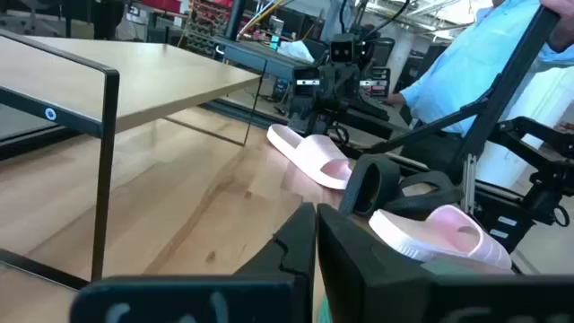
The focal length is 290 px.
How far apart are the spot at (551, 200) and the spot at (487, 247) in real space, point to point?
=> 50.5 cm
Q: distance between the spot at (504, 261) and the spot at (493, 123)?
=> 41.1 cm
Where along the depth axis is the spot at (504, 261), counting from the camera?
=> 39.0 cm
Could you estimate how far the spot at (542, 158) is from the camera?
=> 72.7 cm
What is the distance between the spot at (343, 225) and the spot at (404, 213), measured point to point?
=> 40.6 cm
